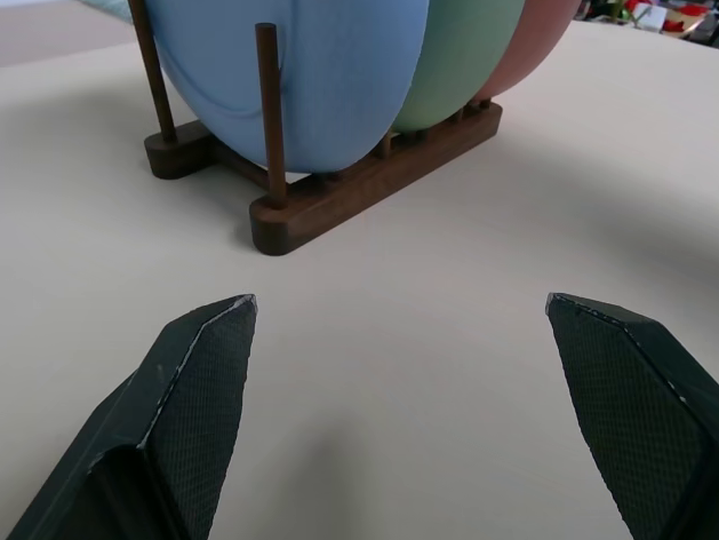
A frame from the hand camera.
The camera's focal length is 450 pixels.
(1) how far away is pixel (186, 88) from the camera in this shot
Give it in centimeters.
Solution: 22.5 cm
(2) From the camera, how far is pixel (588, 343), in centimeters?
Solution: 8.5 cm
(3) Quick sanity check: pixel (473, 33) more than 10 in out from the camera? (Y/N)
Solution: N
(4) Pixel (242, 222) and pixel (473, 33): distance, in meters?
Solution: 0.139 m
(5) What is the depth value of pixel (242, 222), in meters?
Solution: 0.227 m
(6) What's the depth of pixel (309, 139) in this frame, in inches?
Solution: 7.4 in
